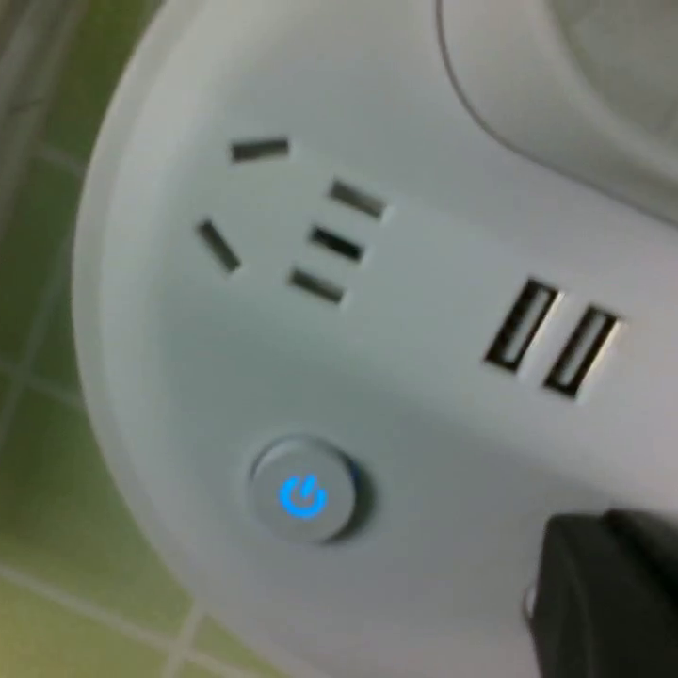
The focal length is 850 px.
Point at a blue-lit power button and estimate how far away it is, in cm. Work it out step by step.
Position in the image: (303, 486)
Endpoints: (252, 472), (354, 506)
Span in pixels = √((354 − 252)² + (506 − 472)²) = 108 px
True span ≈ 1.5 cm
Depth = focal length × true span / span in pixels = 850 × 1.5 / 108 = 11.8 cm
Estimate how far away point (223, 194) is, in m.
0.112
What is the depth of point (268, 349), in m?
0.117
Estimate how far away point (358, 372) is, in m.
0.117
